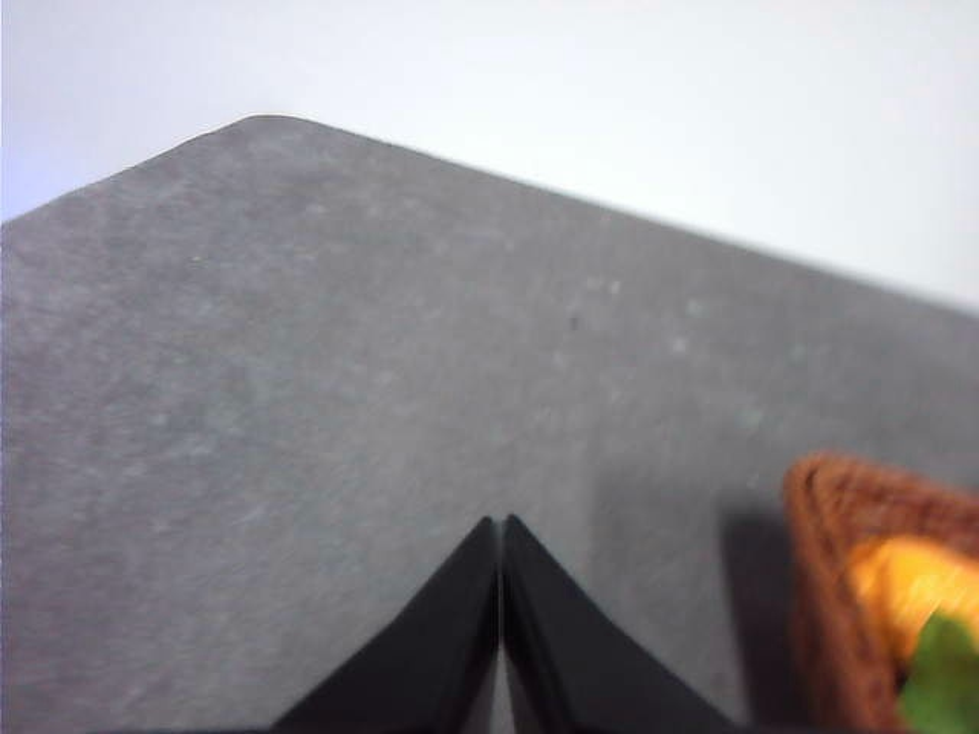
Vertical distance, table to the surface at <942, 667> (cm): 6.1
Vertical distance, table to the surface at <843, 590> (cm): 6.6
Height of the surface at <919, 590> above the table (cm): 5.9
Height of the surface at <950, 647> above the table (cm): 6.7
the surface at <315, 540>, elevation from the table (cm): 0.0
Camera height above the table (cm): 21.7
